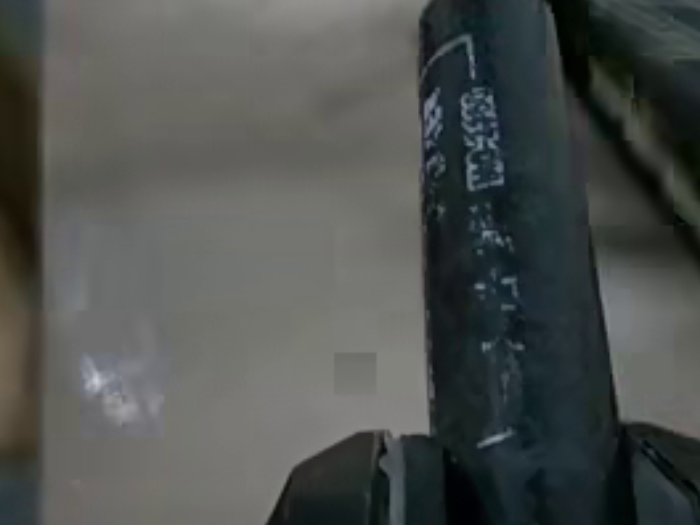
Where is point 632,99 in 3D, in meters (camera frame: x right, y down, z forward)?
(0.056, -0.032, 0.209)

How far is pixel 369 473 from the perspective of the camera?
80mm

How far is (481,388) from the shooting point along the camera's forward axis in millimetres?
92

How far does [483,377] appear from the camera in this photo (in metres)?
0.09

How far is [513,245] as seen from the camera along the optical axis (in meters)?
0.10

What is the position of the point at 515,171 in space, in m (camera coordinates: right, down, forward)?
(0.018, -0.010, 0.112)

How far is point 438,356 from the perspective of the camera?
0.10 metres

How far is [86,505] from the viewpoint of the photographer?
0.23 metres

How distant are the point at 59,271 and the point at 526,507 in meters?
0.23

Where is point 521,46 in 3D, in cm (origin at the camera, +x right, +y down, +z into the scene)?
(2.1, -2.6, 12.9)

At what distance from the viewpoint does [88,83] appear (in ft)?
1.17

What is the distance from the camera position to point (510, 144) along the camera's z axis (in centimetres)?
11.5

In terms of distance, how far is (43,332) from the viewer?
0.908 ft
